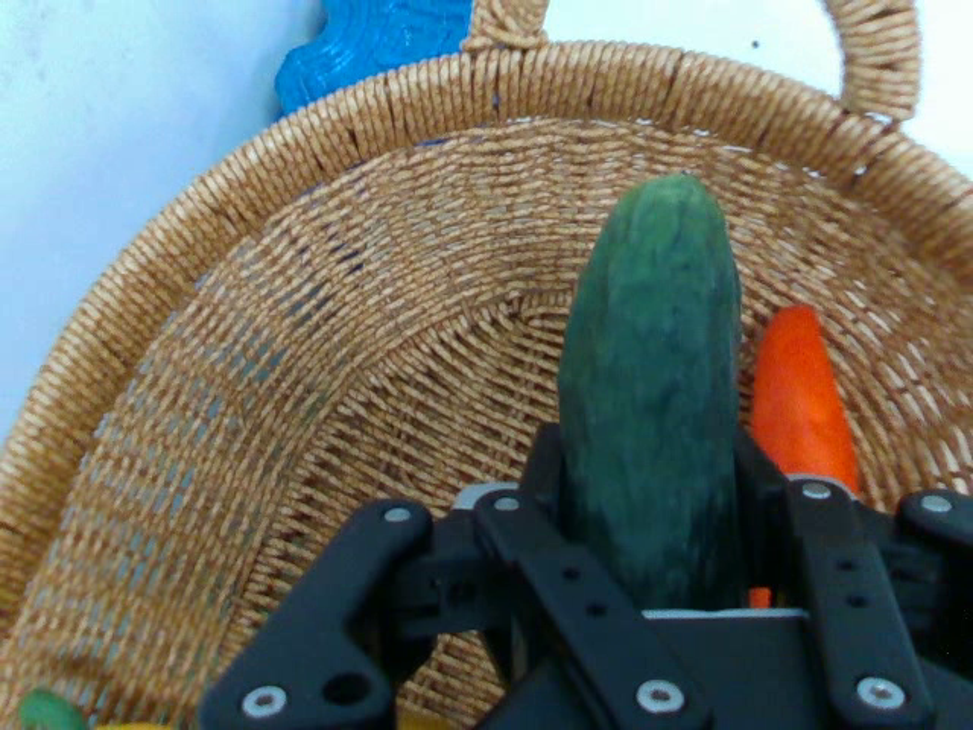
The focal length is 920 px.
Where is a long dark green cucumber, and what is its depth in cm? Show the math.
Location: (654, 412)
Endpoints: (558, 393), (737, 390)
Apparent size = sqrt((737 - 558)^2 + (393 - 390)^2) = 179 px
Physical size ≈ 3.2 cm
Depth = focal length * physical size / apparent size = 920 * 3.2 / 179 = 16.4 cm
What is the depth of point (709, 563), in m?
0.154
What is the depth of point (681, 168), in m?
0.269
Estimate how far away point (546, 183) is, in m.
0.283
